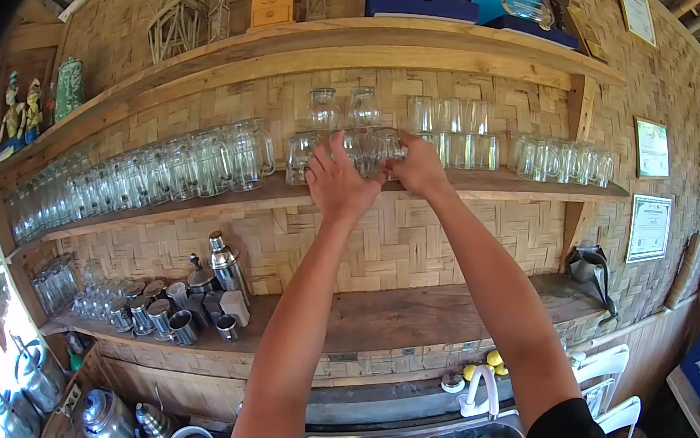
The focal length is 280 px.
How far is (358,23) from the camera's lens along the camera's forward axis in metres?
0.385

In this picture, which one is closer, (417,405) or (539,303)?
(539,303)

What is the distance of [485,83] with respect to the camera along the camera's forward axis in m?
0.578

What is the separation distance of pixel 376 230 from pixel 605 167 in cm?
59.7

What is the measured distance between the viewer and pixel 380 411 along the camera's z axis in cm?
68.3

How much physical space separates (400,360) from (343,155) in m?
0.626

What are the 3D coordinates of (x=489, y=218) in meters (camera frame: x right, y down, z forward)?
(0.346, -0.007, 0.649)

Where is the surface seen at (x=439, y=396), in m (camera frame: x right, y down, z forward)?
(0.250, 0.509, 0.670)

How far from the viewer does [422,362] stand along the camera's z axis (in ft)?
2.459

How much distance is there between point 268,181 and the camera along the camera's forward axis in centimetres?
56.0

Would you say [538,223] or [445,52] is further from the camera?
[538,223]

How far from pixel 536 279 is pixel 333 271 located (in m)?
0.625

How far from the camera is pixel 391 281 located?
68.9 cm

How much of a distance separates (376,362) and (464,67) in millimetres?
817

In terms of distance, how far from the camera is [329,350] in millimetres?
524

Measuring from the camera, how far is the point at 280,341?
25.9cm

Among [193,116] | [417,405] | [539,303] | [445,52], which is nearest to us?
[539,303]

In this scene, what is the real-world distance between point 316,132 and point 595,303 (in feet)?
2.662

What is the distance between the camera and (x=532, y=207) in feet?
2.081

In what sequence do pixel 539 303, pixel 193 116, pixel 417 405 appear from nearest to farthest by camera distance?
1. pixel 539 303
2. pixel 193 116
3. pixel 417 405

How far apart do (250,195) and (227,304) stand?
25.8 centimetres

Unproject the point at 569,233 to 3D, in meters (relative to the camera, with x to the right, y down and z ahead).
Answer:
(0.610, 0.027, 0.622)
